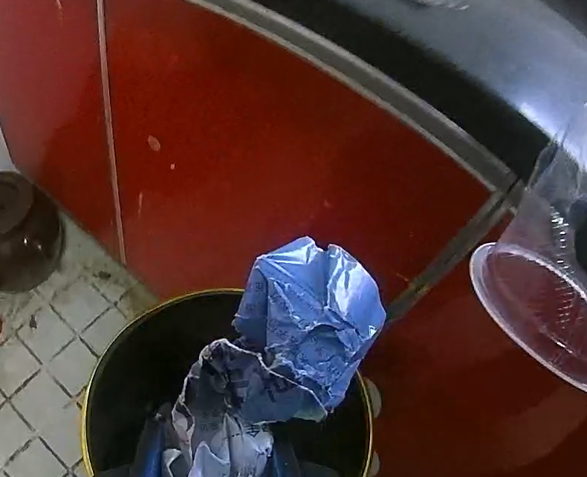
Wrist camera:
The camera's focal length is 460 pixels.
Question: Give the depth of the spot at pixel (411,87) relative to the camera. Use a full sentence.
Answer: The estimated depth of the spot at pixel (411,87) from the camera is 232 mm.

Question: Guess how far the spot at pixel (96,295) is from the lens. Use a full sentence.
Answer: The spot at pixel (96,295) appears at a camera distance of 876 mm.

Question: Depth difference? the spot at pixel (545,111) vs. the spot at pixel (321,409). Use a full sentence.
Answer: The spot at pixel (545,111) is farther from the camera than the spot at pixel (321,409) by 112 mm.

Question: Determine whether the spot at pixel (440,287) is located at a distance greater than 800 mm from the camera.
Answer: no

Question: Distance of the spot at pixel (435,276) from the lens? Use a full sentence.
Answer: Along the camera's viewing axis, the spot at pixel (435,276) is 347 mm out.

